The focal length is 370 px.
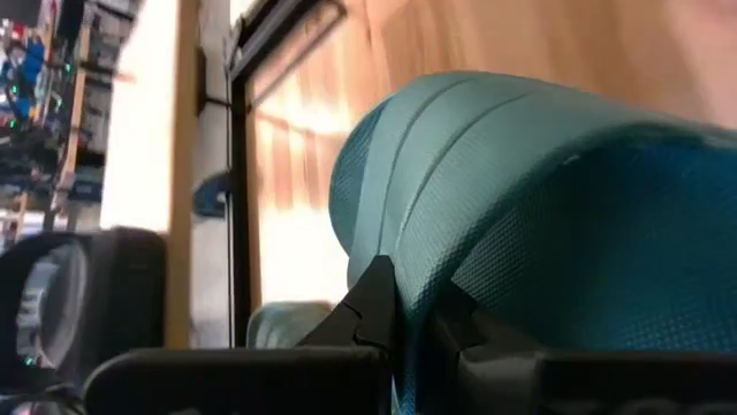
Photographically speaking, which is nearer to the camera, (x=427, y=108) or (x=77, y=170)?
(x=427, y=108)

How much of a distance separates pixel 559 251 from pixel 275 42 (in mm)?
450

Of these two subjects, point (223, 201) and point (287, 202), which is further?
point (223, 201)

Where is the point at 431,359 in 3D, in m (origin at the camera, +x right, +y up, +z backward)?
(0.012, -0.029, -0.074)

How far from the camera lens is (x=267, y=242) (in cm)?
42.2

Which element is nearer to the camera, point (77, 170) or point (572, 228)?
point (572, 228)

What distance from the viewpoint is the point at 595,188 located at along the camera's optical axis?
117mm

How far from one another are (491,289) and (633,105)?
4.78 inches

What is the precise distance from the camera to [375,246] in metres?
0.117

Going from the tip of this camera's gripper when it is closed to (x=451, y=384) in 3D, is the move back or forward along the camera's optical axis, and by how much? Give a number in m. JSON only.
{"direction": "back", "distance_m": 0.047}

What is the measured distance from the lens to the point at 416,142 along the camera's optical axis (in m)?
0.107

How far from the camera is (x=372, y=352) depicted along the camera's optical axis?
36 millimetres

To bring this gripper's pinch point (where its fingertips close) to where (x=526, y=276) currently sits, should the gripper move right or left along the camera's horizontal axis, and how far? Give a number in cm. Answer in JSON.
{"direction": "right", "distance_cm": 4.3}

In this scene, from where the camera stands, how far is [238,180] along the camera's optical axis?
1.583 ft

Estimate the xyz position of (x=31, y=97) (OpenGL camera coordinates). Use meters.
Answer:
(-2.502, 0.832, -2.718)

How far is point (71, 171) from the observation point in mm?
2917

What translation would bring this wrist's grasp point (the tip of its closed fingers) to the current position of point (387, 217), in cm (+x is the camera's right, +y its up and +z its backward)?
(-0.5, 1.7, -0.1)

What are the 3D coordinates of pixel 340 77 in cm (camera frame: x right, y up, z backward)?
(-3.0, 12.7, -35.8)

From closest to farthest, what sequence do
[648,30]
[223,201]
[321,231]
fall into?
[648,30] → [321,231] → [223,201]

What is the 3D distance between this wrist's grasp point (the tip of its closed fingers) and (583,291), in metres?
0.062

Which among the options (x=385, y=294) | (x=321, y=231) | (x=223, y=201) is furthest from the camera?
(x=223, y=201)

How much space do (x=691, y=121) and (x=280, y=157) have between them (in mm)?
360

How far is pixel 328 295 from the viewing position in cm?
32.4

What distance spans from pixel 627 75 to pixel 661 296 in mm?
119

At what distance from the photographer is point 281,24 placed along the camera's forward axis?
1.470ft

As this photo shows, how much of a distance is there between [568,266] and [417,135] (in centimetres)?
6.9

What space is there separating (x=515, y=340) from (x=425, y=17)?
0.280 m
